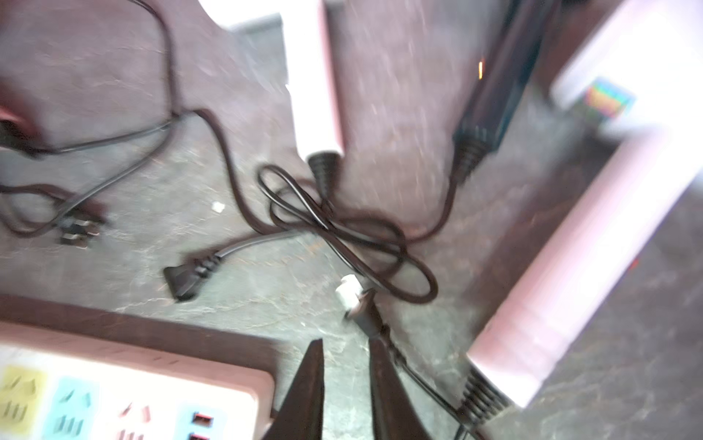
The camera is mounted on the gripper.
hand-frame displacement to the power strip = Left: 17 centimetres, down: 7 centimetres, forward: 3 centimetres
